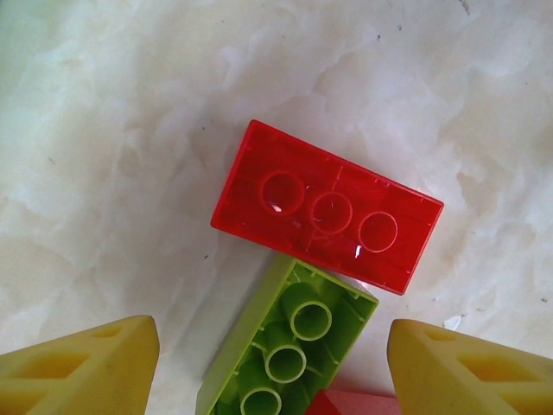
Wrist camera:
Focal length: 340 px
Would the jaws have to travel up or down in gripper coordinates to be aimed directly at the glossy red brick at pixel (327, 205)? up
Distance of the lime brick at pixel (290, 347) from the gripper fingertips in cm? 1.5 cm
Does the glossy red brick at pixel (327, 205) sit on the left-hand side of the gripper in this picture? no
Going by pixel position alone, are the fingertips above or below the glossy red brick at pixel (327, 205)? below
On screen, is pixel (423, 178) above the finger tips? yes
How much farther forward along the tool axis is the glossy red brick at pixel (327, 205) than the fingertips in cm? 2.1 cm
